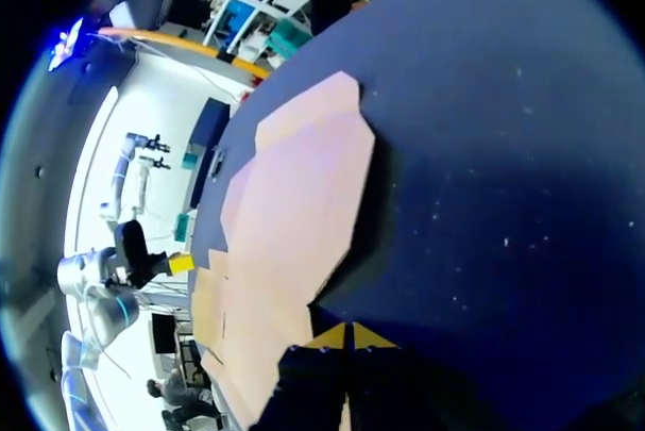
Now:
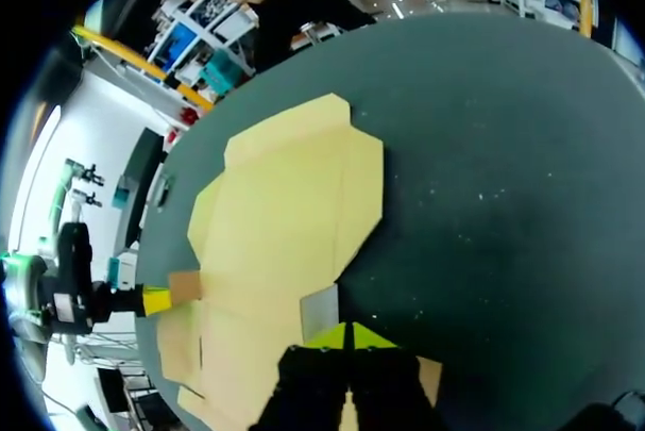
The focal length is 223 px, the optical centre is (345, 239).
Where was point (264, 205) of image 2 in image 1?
[274, 200]
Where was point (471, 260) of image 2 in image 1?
[457, 334]
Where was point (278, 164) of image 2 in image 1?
[291, 154]
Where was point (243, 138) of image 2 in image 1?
[270, 122]
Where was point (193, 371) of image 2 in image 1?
[217, 340]
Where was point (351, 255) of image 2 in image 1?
[322, 282]
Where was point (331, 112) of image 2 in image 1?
[340, 94]
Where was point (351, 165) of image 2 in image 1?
[347, 165]
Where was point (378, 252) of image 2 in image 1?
[354, 284]
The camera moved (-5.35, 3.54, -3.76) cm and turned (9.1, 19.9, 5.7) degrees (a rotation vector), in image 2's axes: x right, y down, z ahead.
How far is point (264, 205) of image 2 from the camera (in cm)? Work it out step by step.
Same point in image 1: (274, 200)
Lens distortion: small
Without the rotation = (274, 200) rotated by (-9.1, -19.9, -5.7) degrees = (173, 245)
Shift in x = 173 - 264 = -91 px
Pixels from centre = 173 - 345 = -172 px
Depth = (focal length × move right - pixels from centre × move ahead) / shift = (223 × (-5.35) - (-172) × (-3.76)) / (-91) = (-1193.05 - 646.72) / (-91) = -1839.77 / (-91) = 20.2 cm
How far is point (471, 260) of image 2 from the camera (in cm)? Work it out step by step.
Same point in image 1: (457, 334)
Lens distortion: too large to triangulate
Estimated depth ≈ 11.9 cm
